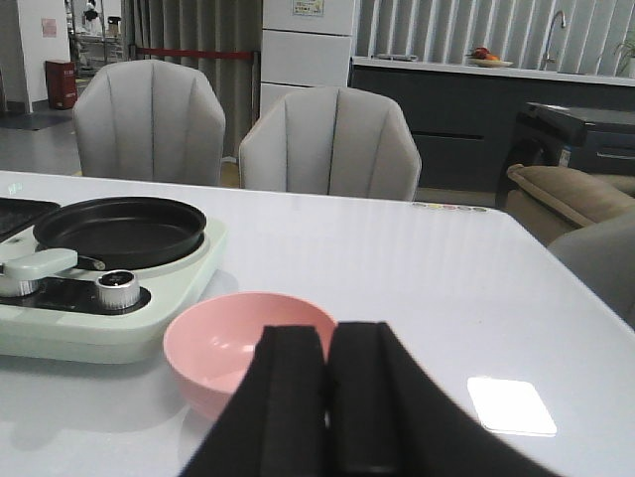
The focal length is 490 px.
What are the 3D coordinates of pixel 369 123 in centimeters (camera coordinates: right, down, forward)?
(14.7, -27.7, 131.4)

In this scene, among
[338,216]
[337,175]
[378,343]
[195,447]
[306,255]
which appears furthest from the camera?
[337,175]

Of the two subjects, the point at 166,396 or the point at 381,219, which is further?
the point at 381,219

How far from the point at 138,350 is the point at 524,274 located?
0.503m

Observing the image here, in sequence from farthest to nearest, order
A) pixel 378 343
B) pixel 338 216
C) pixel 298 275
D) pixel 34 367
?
pixel 338 216 → pixel 298 275 → pixel 34 367 → pixel 378 343

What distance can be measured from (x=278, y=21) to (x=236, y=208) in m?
2.554

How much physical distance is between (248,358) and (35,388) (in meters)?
0.164

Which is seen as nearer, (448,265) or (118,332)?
(118,332)

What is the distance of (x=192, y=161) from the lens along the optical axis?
173.6 cm

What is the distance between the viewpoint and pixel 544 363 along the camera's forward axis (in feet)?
1.538

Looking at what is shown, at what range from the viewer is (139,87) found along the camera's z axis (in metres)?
1.705

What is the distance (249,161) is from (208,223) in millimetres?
711

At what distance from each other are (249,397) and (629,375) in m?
0.497

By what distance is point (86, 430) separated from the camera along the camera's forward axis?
347 millimetres

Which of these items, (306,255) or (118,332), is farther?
(306,255)

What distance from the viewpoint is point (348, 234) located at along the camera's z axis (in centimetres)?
74.3

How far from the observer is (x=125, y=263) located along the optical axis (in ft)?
1.442

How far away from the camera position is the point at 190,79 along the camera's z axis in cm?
172.1

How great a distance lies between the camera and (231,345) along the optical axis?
41.5 cm

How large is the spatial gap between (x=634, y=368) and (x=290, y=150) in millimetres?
1001

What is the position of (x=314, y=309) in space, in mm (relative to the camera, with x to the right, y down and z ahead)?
(-1, 70, 414)

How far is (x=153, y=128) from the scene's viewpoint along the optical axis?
1737mm

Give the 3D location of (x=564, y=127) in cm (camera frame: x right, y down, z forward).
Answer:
(90.0, -35.8, 177.9)
